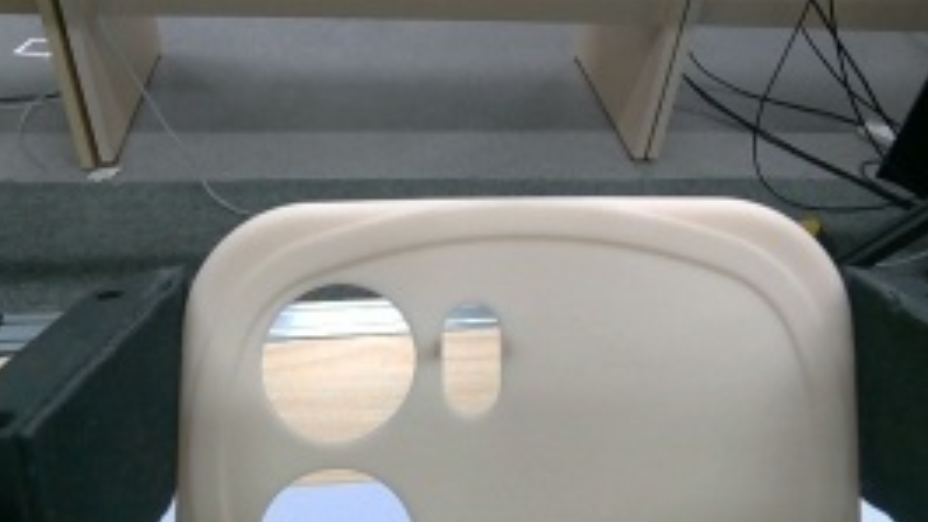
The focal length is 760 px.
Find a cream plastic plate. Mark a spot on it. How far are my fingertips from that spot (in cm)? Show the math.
Where the fingertips would meet: at (511, 302), depth ≈ 11.4 cm
Cream plastic plate: at (632, 506), depth ≈ 9.0 cm
Ahead = object depth - fingertip depth = 9.0 - 11.4 = -2.4 cm
Right of the fingertips ≈ 1.2 cm
Down from the fingertips ≈ 2.3 cm
Distance = sqrt(ahead^2 + right^2 + down^2) = sqrt((-2.4)^2 + 1.2^2 + 2.3^2) = 3.5 cm
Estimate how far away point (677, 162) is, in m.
1.70
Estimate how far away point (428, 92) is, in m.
1.89
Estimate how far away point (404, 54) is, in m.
2.05
